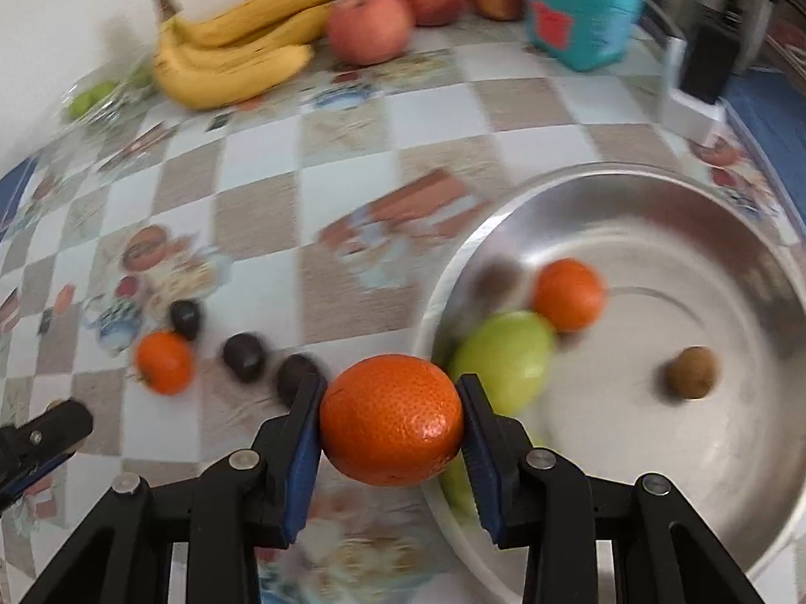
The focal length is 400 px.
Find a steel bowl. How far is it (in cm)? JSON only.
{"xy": [689, 274], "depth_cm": 18.0}
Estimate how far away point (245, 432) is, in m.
0.192
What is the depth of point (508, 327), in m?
0.159
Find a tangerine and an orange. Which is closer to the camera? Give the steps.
Tangerine: pixel (163, 357), depth ≈ 18.6 cm
Orange: pixel (390, 412), depth ≈ 8.9 cm
Depths: 8.9 < 18.6
Closer: orange
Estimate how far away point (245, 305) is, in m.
0.225
